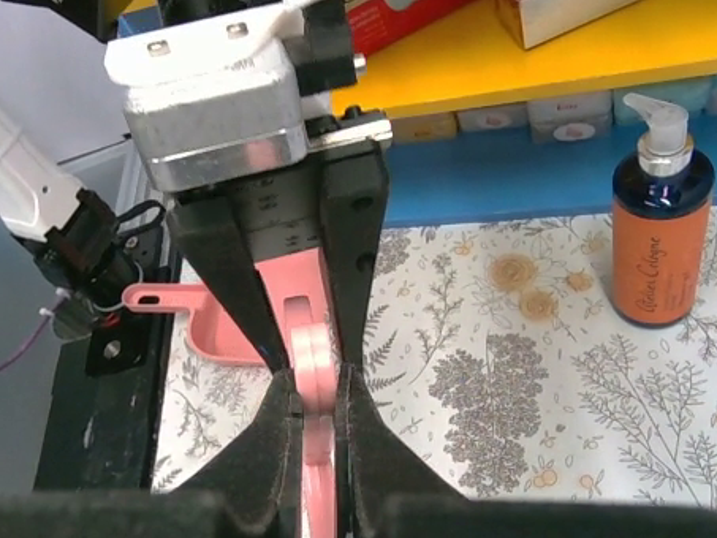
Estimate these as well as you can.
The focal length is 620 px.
<question>Along the camera's optical axis, how much farther is point column 344, row 233 than the brush handle near column 320, row 345, in inches? Round it.</question>
<answer>around 3in</answer>
<question>Tell me whether point column 665, row 241 is closer to the camera than point column 507, row 399. Write 1 for yes and 0 for no.</question>
<answer>1</answer>
<question>What's the distance to the orange pump bottle near column 659, row 242 from the camera position, in inches? Round it.</question>
<answer>around 15in</answer>
<question>Point column 173, row 315 is how far from the camera, in inches? Round it.</question>
<answer>around 26in</answer>
